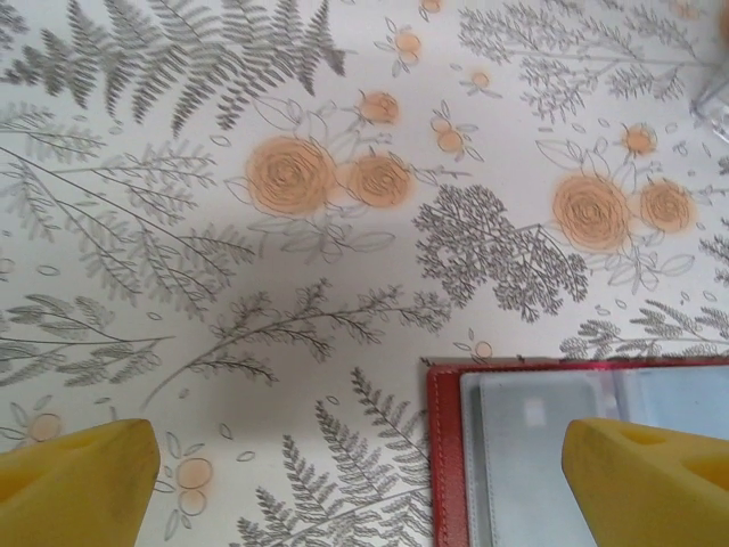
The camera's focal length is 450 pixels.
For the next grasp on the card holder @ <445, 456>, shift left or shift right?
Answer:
The card holder @ <445, 456>? right.
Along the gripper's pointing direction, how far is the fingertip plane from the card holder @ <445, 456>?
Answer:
It's 2.2 inches.
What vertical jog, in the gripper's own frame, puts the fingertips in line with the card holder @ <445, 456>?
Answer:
Go 2.7 inches down.
